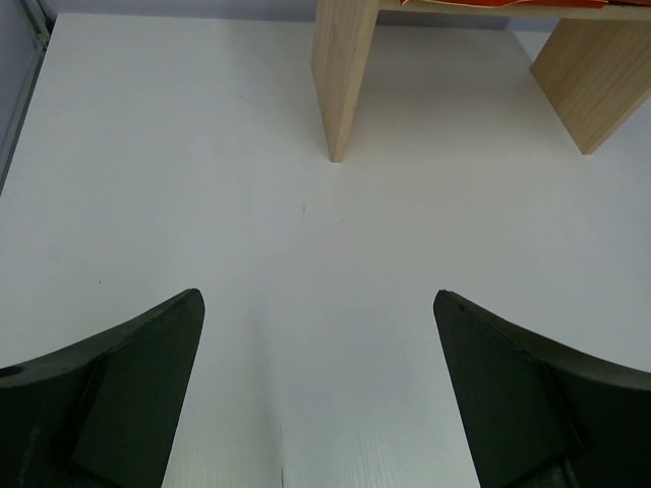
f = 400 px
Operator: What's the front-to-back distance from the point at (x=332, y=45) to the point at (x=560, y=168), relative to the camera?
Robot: 104 millimetres
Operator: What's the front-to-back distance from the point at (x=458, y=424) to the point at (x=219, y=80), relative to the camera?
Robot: 191 millimetres
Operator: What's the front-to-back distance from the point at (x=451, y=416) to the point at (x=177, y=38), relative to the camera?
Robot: 222 millimetres
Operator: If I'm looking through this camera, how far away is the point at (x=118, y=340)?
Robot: 93 millimetres
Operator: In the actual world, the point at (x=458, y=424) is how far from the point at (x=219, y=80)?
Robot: 530 millimetres
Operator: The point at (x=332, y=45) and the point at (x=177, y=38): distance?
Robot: 283 millimetres
